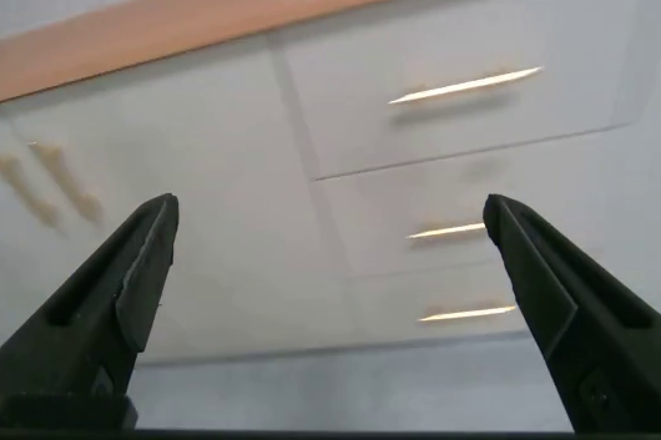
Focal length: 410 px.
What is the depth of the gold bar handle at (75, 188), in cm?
63.3
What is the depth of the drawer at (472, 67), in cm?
48.4
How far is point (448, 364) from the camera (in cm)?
88.4
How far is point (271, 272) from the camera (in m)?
0.745
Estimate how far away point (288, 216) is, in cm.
65.2
